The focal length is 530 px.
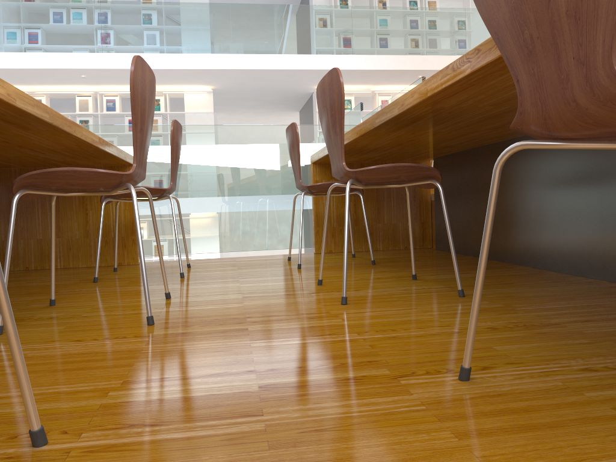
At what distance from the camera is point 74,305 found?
66.4 inches

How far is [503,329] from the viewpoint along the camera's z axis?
1.17 meters

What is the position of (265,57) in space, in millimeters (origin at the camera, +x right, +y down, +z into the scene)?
(-620, -2535, 7794)

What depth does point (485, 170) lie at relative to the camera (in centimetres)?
260

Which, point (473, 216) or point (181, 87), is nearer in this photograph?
point (473, 216)

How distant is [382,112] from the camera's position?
1.77m

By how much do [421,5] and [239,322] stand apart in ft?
30.8

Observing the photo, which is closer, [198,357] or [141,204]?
[198,357]

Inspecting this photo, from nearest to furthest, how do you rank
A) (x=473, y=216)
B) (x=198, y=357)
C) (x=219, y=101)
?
(x=198, y=357) → (x=473, y=216) → (x=219, y=101)

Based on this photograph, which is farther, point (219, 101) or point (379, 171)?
point (219, 101)

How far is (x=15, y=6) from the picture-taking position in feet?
24.2

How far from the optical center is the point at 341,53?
8068 millimetres

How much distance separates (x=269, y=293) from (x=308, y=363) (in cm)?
83

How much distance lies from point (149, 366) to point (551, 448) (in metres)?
0.68

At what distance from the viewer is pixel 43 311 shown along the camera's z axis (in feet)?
5.25

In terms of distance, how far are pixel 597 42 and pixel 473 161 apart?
2.23 metres

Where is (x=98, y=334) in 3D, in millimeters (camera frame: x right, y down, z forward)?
(-497, 246, 1265)

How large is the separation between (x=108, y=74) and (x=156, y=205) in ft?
18.0

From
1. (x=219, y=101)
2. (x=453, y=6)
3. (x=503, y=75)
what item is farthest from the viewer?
(x=453, y=6)

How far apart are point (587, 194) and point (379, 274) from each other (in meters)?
0.82

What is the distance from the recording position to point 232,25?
25.6 feet

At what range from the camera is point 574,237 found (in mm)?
1952

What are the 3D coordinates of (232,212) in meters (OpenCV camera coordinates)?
(-0.46, -0.11, 3.23)
